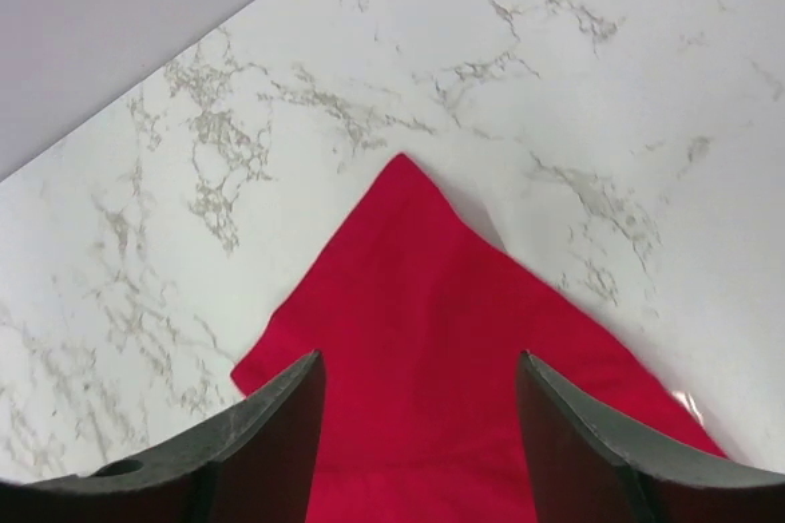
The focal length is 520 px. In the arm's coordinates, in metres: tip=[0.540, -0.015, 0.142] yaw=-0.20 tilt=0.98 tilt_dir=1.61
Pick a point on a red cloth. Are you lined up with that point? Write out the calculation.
Red cloth: at (420, 315)
Where the gripper would land if lowered vertically: (500, 354)
Offset right in the image ≈ -0.042 m
Offset up in the image ≈ 0.021 m
Image right, in the arm's axes = (cos(yaw), sin(yaw)) = (cos(-0.20), sin(-0.20)) = (0.980, -0.199)
Image up, in the arm's axes = (-sin(yaw), cos(yaw)) = (0.199, 0.980)
Move = offset right * image right + offset up * image up = -0.042 * (0.980, -0.199) + 0.021 * (0.199, 0.980) = (-0.037, 0.029) m
Goal = tip + move = (0.540, -0.015) + (-0.037, 0.029) = (0.503, 0.014) m
Distance to move = sqrt((-0.037)^2 + 0.029^2) = 0.047 m
Lined up (within 0.02 m)? 0.047 >= 0.02, so no
